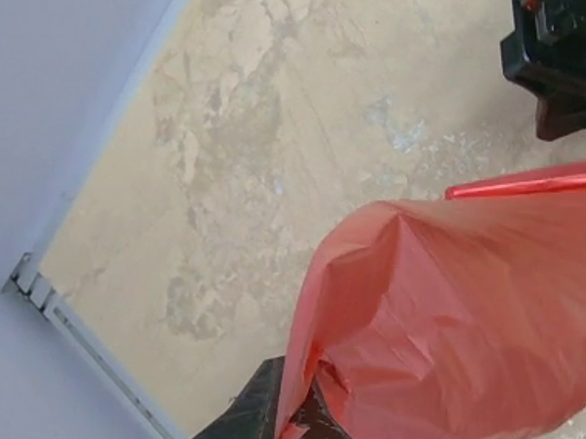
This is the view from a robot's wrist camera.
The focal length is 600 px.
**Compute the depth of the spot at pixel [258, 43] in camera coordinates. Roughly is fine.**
About 23 inches.

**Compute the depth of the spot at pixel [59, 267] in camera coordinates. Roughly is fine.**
About 27 inches.

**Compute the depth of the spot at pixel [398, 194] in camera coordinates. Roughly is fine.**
About 20 inches.

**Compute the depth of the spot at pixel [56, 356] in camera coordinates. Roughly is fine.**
About 26 inches.

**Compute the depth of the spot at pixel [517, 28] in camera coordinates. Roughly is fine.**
About 11 inches.

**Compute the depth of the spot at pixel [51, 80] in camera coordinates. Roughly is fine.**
About 24 inches.

